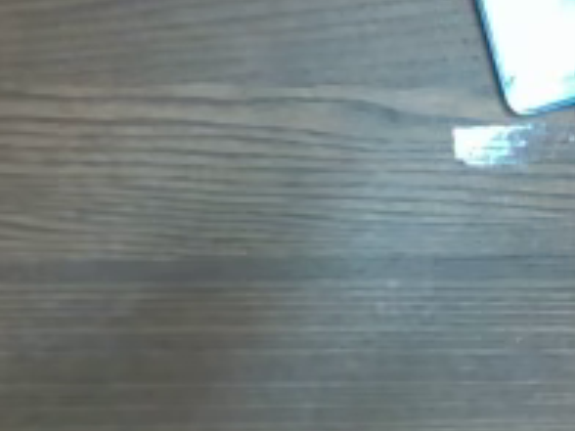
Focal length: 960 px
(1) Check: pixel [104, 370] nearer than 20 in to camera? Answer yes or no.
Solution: Yes
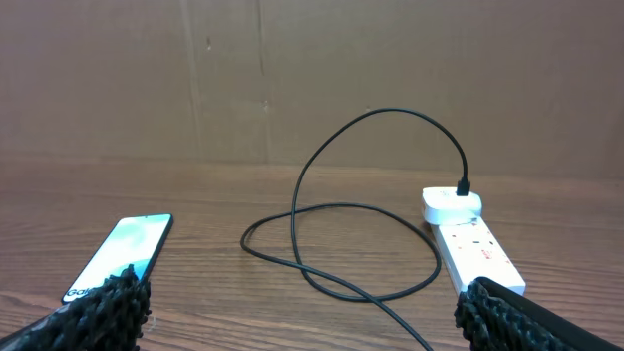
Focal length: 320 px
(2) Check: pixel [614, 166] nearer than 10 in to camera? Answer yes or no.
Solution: No
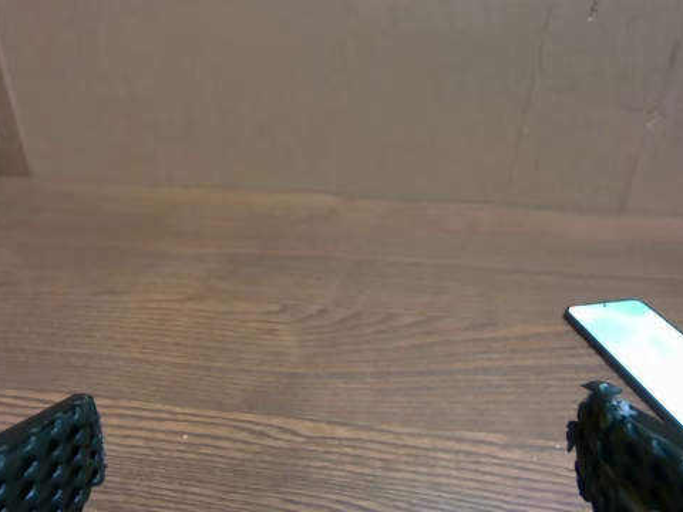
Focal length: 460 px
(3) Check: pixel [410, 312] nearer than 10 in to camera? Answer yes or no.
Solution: No
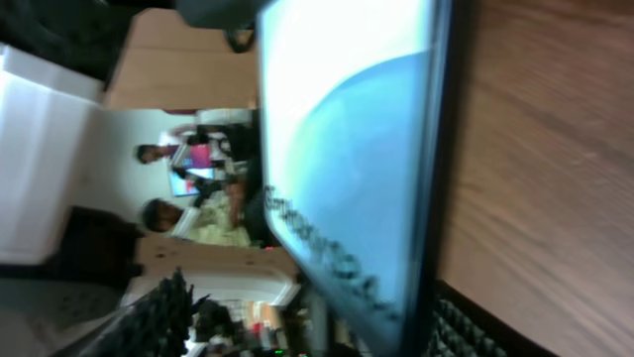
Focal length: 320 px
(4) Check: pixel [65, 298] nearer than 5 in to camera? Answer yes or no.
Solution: No
